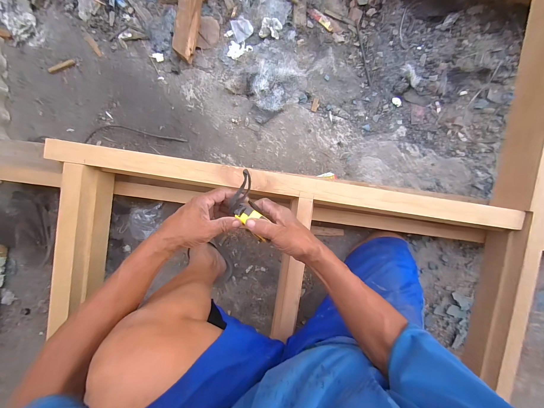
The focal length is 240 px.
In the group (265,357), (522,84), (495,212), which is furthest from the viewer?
(522,84)

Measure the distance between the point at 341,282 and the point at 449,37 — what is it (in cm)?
81.1

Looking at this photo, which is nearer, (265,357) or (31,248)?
(265,357)

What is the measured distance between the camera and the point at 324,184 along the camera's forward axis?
533 mm

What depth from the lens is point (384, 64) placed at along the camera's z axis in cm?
71.6

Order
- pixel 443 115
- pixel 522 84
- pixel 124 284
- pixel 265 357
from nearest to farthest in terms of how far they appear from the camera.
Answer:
pixel 124 284 → pixel 265 357 → pixel 522 84 → pixel 443 115

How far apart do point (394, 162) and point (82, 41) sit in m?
0.976

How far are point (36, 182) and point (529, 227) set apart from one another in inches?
48.90

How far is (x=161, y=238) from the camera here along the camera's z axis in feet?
1.170

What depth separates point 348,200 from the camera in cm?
55.0

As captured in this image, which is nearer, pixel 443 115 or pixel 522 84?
pixel 522 84

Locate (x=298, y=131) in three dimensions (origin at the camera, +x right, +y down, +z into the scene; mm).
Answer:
(78, -215, 699)

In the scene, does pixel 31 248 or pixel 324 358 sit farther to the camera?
pixel 31 248

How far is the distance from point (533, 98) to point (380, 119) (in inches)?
13.01

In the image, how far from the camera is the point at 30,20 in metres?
0.675

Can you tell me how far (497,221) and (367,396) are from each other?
511 mm

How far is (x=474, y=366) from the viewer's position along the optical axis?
1.994ft

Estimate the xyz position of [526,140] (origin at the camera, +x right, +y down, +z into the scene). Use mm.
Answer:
(607, -150, 565)

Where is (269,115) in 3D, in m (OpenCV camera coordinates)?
(-0.008, -0.255, 0.682)

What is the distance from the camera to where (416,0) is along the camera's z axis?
0.692m

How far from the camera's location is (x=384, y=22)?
0.711 metres

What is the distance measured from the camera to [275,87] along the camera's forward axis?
0.671 m

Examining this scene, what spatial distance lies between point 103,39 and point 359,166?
2.718 ft
